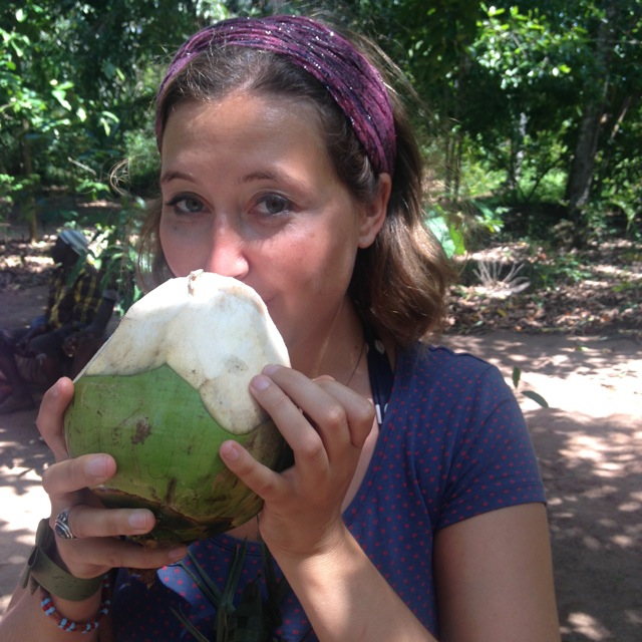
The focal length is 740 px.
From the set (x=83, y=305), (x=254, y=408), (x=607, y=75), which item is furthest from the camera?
(x=607, y=75)

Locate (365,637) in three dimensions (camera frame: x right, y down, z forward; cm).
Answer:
(6, 46, 108)

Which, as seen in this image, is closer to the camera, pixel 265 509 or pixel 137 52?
pixel 265 509

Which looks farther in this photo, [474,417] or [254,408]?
[474,417]

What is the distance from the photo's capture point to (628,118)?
1345cm

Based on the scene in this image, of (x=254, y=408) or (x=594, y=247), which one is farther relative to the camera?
(x=594, y=247)

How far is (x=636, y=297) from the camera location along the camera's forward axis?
8.07 metres

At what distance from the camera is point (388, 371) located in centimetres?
152

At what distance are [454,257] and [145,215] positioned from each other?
3.20 feet

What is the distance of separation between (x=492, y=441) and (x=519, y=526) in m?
0.15

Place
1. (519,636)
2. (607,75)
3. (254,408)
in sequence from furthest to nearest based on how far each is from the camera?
1. (607,75)
2. (519,636)
3. (254,408)

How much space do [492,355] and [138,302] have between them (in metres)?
5.89

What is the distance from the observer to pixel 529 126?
13438mm

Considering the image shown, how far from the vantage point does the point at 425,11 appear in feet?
13.0

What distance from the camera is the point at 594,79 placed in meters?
9.71

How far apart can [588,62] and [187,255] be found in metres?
9.49

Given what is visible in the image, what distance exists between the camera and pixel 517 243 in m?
11.6

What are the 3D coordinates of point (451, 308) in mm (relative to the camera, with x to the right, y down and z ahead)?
(1449, -139, 8203)

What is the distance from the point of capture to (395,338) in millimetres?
1595

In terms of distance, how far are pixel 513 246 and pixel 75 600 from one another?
10796 mm

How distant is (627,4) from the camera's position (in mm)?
9875

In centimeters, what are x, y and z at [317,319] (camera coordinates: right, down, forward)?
(-1, 0, 132)

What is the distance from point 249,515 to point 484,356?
5.83 meters
